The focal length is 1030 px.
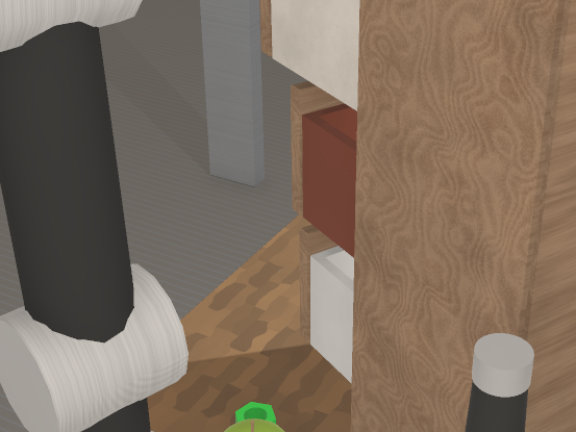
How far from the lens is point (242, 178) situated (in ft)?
9.24

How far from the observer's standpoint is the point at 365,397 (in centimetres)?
72.6

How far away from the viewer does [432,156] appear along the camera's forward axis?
0.57 m

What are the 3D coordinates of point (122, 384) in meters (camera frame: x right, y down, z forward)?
(-0.113, 0.115, 0.712)

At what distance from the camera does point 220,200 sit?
2.75m

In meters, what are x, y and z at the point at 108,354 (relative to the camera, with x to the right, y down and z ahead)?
(-0.121, 0.094, 0.703)

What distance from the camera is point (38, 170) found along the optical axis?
63.5 centimetres

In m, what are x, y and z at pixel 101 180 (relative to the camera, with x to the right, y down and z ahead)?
(-0.117, -0.022, 0.656)

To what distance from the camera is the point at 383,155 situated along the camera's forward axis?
61.6cm

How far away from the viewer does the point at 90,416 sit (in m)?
0.71

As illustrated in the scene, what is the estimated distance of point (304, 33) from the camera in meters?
0.68

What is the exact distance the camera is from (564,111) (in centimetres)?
48.5
